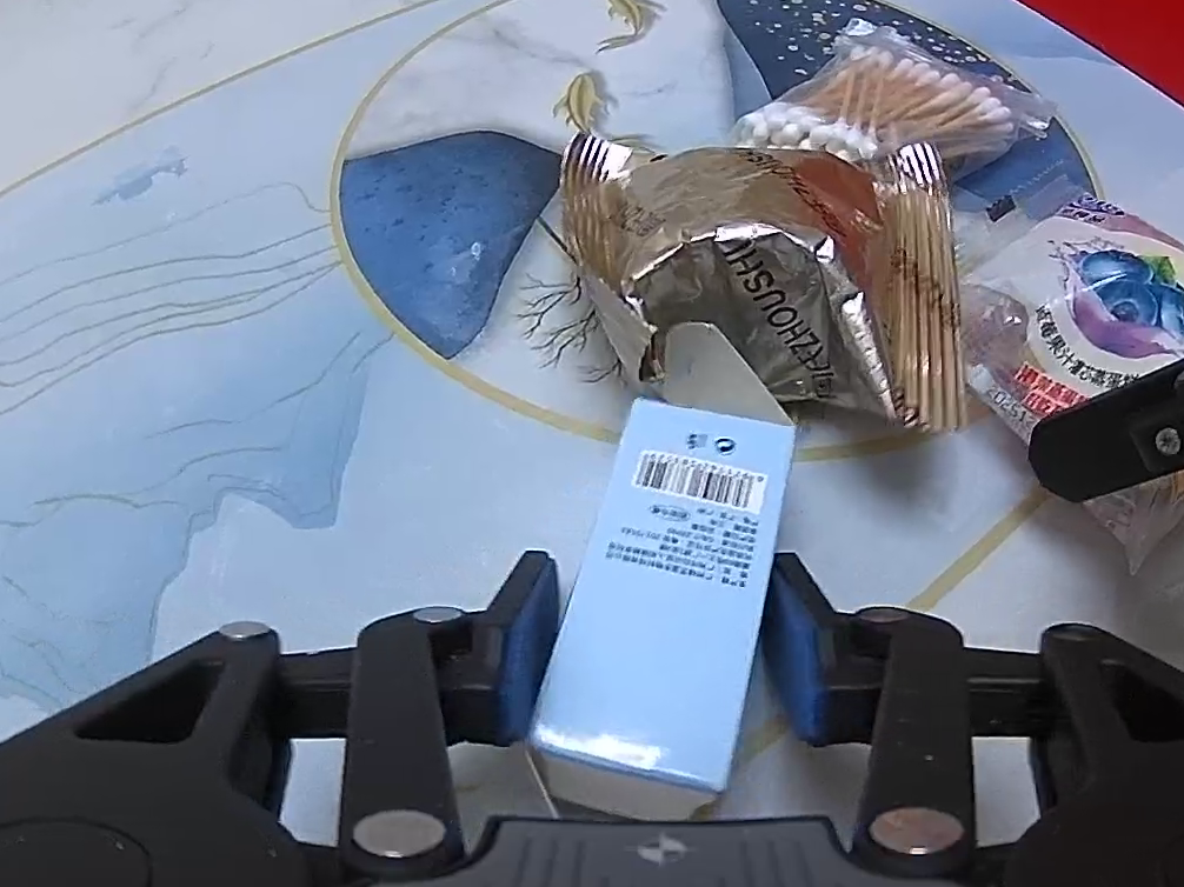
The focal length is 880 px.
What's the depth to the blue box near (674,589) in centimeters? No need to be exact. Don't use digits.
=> Thirteen centimetres.
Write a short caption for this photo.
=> A gripper reaches around a light blue carton on a decorated tabletop.
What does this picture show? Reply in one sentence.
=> A black two-fingered gripper is positioned around a small light blue box on a marble-patterned surface, with a gold-wrapped snack, a bag of cotton swabs and another packaged item nearby.
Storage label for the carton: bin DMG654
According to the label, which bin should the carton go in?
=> Bin DMG654
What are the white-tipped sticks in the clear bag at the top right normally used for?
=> Cotton swabs are normally used for gentle cleaning or for applying ointment or makeup.
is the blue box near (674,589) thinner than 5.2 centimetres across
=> Yep.
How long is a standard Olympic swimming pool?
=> 50 metres
